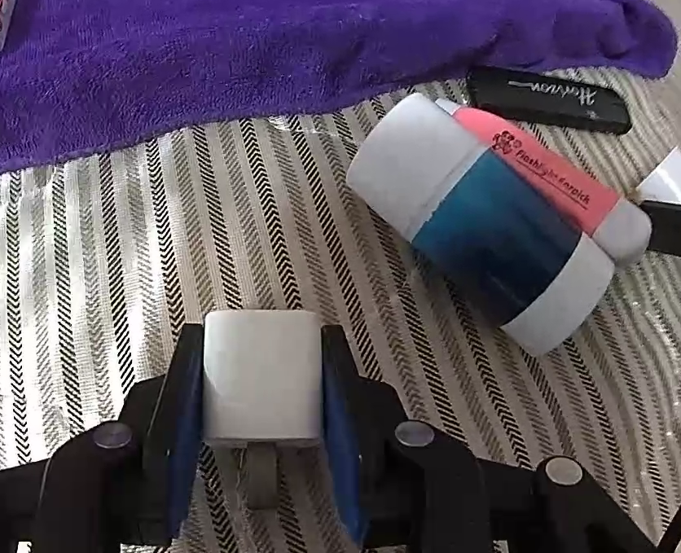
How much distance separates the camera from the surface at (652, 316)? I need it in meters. 0.158 meters
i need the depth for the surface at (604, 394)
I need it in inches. 5.6 inches
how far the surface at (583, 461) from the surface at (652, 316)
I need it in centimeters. 6.2 centimeters
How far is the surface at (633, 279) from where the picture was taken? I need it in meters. 0.162 meters
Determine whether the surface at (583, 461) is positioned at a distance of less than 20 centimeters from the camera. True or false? true
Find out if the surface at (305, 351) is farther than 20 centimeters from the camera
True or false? false
